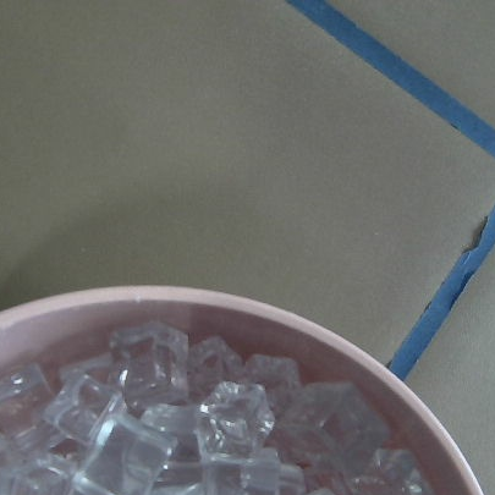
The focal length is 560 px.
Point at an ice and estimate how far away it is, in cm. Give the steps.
Location: (235, 424)
Edge pixels: (203, 416), (274, 422)
Span in pixels = √((274 - 203)² + (422 - 416)²) = 71 px
True span ≈ 2.4 cm
Distance from the camera = focal length × true span / span in pixels = 560 × 2.4 / 71 = 18.9 cm
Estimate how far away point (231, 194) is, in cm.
24.4
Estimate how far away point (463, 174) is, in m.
0.253
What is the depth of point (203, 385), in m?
0.197
